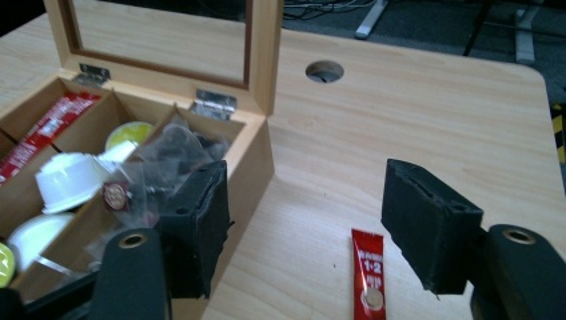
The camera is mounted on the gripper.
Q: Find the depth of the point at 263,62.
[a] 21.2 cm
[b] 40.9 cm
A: [a]
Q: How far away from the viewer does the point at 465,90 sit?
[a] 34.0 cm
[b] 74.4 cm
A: [a]
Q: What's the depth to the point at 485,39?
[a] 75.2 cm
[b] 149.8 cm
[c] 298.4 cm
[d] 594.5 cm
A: [b]
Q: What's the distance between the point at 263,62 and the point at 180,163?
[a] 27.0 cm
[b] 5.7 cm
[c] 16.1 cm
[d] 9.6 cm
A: [d]
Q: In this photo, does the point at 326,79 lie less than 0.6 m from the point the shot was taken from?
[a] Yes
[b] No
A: [a]
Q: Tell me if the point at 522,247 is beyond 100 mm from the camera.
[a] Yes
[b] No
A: [b]
